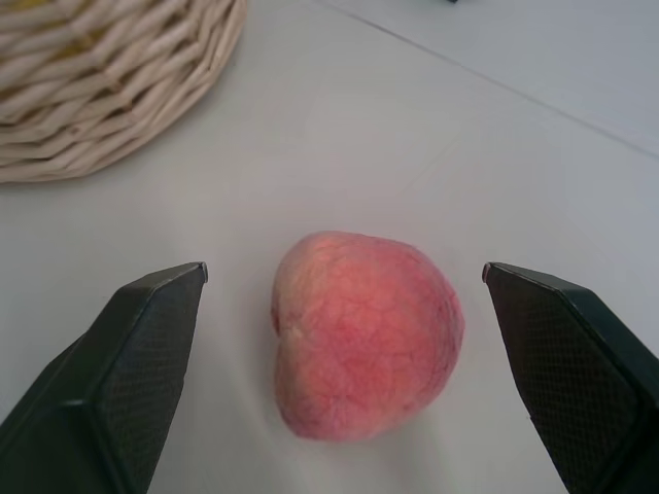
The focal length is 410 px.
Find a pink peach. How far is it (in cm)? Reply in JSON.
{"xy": [360, 336], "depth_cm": 9.5}
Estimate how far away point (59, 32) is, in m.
0.11
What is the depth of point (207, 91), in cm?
18.1
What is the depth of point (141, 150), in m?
0.17
